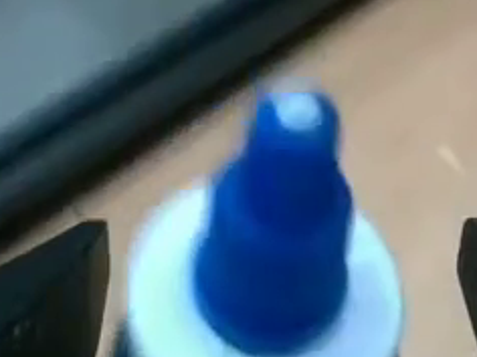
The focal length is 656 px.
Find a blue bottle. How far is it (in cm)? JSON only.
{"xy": [272, 283], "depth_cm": 5.3}
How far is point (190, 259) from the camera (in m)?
0.063
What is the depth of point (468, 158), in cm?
19.1
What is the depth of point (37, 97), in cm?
123.6
